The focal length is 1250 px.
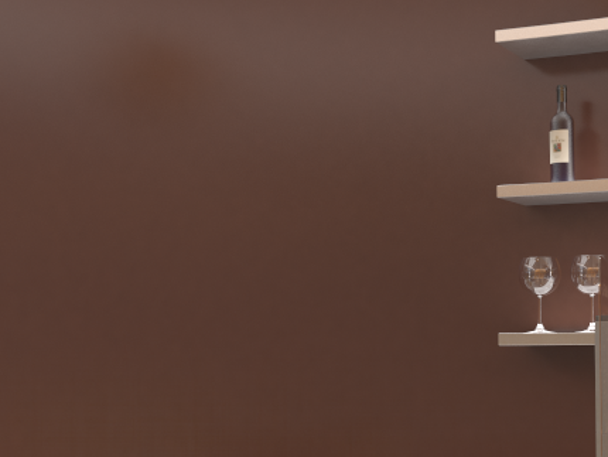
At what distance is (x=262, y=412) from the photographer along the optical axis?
4.07 metres

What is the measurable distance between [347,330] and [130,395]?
2.56 feet

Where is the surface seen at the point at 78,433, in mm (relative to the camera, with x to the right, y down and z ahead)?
(-752, 688, 4246)

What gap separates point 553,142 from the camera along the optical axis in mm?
3582

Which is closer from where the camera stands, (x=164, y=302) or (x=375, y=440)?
(x=375, y=440)

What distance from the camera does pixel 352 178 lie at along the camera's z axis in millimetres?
4021

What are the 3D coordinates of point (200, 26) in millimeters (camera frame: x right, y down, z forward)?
(-339, -665, 4244)

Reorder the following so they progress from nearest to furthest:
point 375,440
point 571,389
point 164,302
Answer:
point 571,389
point 375,440
point 164,302

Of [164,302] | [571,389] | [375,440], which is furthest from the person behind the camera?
[164,302]

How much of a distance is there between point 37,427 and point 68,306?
423 millimetres

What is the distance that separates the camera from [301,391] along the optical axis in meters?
4.03

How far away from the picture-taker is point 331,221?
404 cm

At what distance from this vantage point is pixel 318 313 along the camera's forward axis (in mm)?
4029

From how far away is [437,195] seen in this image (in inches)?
154

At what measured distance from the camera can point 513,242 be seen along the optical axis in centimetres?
378

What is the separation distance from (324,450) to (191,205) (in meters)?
0.92

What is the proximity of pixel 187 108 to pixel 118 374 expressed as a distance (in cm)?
91

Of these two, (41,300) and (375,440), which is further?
(41,300)

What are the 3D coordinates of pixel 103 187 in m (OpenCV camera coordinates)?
(-0.67, -0.13, 4.29)

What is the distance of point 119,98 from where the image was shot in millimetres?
4306

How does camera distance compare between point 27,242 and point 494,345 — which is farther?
point 27,242

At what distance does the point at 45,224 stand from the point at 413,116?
131 centimetres

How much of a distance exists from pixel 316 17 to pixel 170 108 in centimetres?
58
